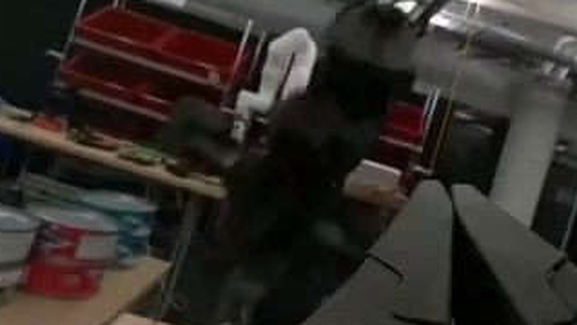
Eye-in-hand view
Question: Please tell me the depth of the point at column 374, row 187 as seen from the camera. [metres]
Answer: 2.79 m

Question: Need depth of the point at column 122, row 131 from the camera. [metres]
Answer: 3.74 m

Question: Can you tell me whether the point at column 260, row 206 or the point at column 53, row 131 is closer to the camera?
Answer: The point at column 260, row 206

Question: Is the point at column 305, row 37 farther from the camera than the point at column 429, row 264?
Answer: Yes

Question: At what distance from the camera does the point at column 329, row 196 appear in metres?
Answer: 0.45 m

